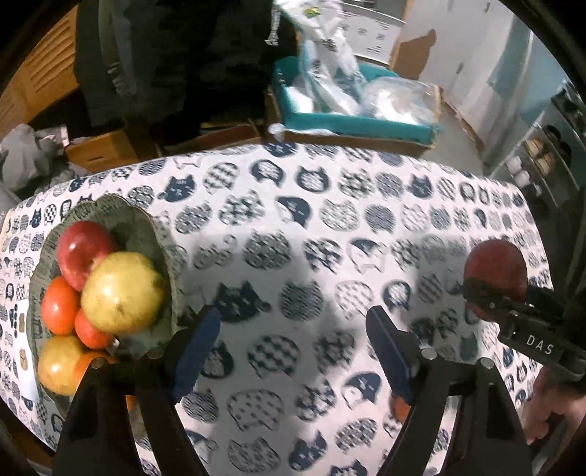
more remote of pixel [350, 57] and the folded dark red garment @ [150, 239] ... Not in the image.
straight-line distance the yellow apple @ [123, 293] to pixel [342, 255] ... 7.6 in.
